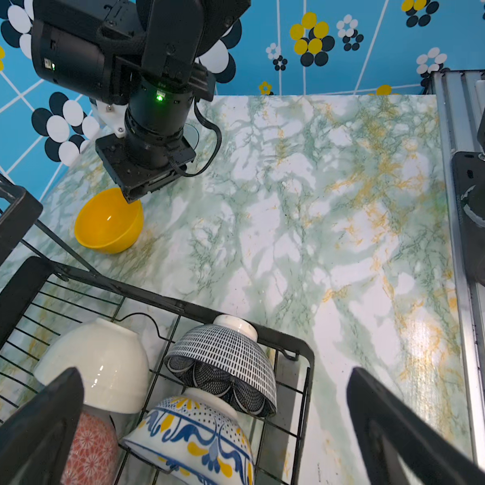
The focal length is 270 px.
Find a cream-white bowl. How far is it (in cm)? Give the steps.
Location: (100, 347)
Edge pixels: (52, 343), (147, 384)
Size in pixels = √((147 - 52)² + (384 - 343)²) = 103 px
Physical size ≈ 10.0 cm
Distance from the camera = focal length × physical size / size in pixels = 270 × 10.0 / 103 = 26.2 cm
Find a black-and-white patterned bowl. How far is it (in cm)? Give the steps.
Location: (218, 361)
Edge pixels: (182, 337), (275, 382)
Size in pixels = √((275 - 182)² + (382 - 337)²) = 103 px
Physical size ≈ 8.8 cm
Distance from the camera = focal length × physical size / size in pixels = 270 × 8.8 / 103 = 23.1 cm
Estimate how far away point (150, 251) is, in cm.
44.5
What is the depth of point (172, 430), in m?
0.20
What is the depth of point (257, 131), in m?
0.55
